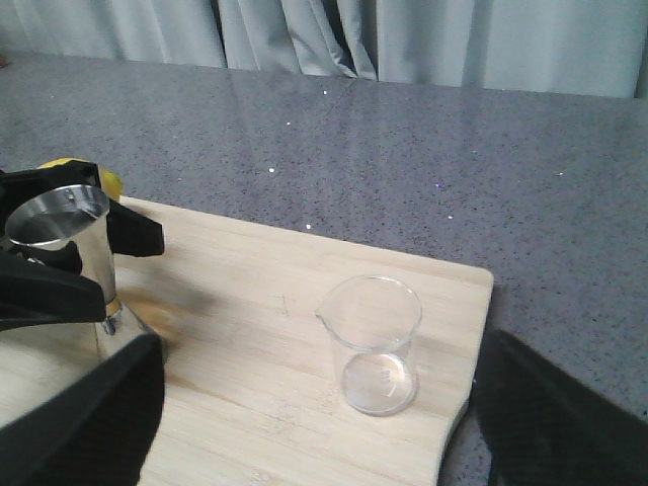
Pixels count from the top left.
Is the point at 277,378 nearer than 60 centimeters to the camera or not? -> Yes.
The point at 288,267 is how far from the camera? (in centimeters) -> About 37.0 centimeters.
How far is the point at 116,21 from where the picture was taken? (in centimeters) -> About 76.1 centimeters.
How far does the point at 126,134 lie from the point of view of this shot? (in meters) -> About 0.613 meters.
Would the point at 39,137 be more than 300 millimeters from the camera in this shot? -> Yes.
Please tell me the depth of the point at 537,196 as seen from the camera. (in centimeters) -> About 43.7 centimeters.
